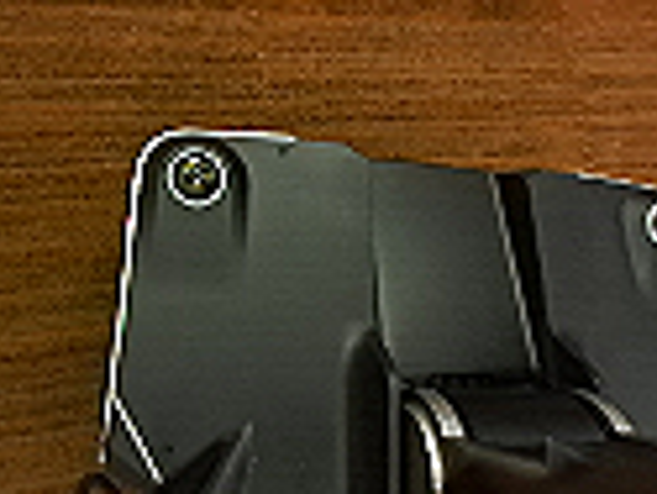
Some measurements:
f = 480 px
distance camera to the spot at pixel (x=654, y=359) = 51.9 centimeters
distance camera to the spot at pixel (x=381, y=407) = 40.1 centimeters
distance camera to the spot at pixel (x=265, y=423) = 38.8 centimeters
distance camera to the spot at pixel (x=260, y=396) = 39.4 centimeters
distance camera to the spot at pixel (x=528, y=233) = 52.9 centimeters
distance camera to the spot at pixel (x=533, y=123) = 89.0 centimeters
